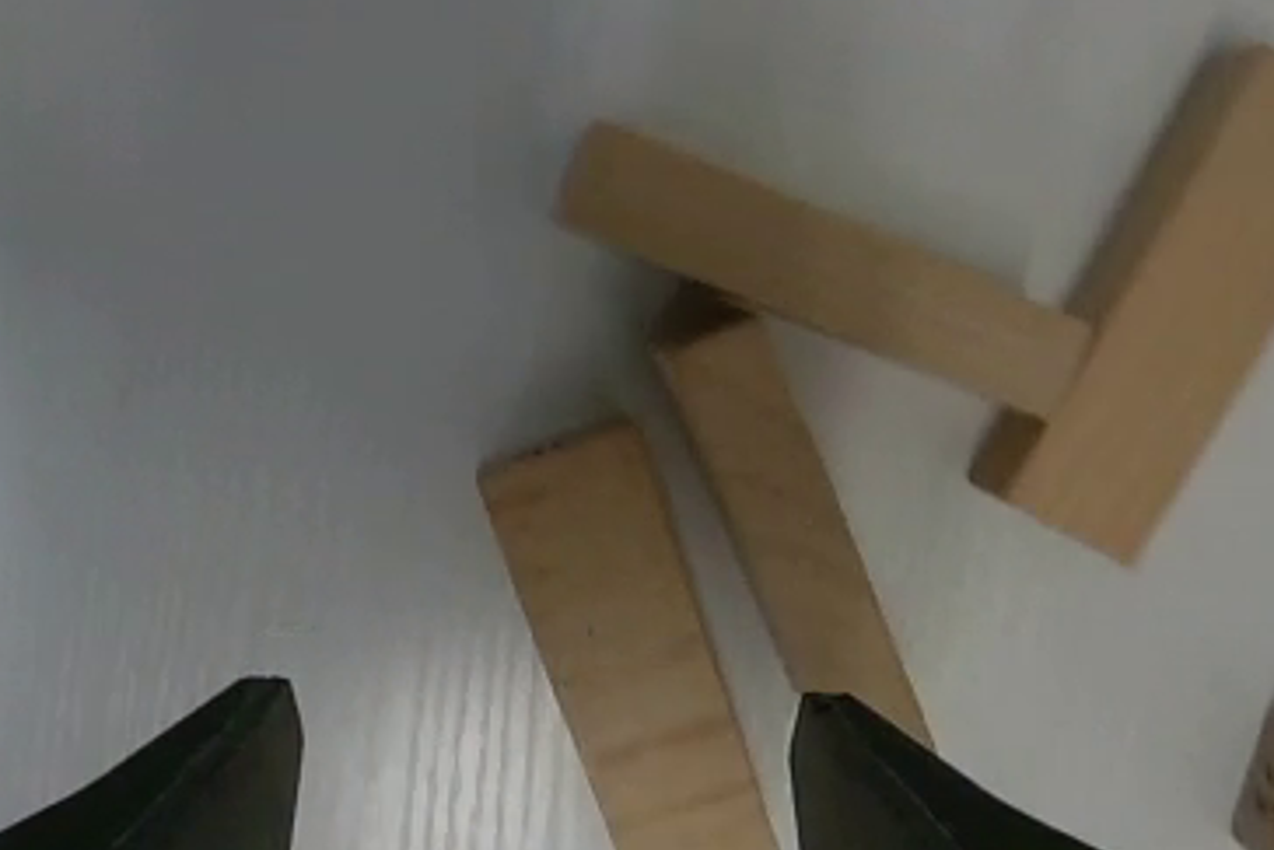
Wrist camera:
Prompt: gripper aperture needed for the light-tan wood block near (x=806, y=264), in cm? Tell me briefly.
Response: roughly 1.5 centimetres

Prompt: So how far away from us is the light-tan wood block near (x=806, y=264) in this picture, in cm? Tell me briefly.
Response: Close to 18.9 centimetres.

Prompt: Work out how long the light-tan wood block near (x=806, y=264) is. Report lengths in cm. Answer in a sentence.
Response: That's around 7.9 centimetres.

